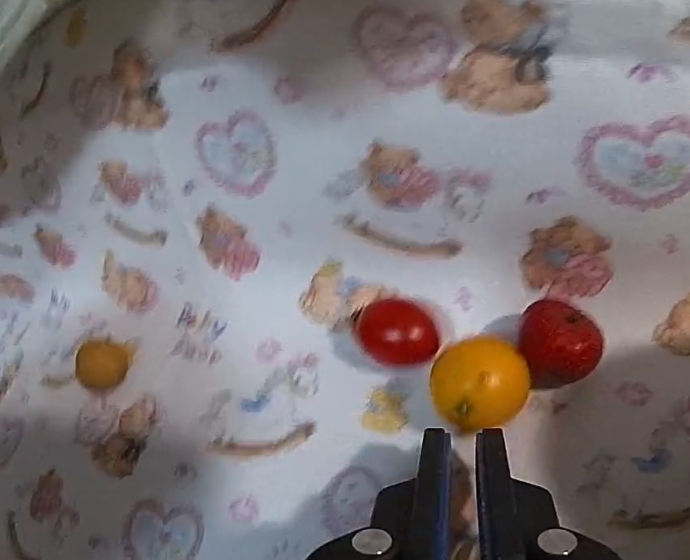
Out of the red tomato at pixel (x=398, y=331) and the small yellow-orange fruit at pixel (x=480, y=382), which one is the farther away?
the red tomato
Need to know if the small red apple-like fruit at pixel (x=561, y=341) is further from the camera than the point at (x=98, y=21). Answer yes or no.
no
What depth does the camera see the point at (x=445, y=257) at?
about 166 mm
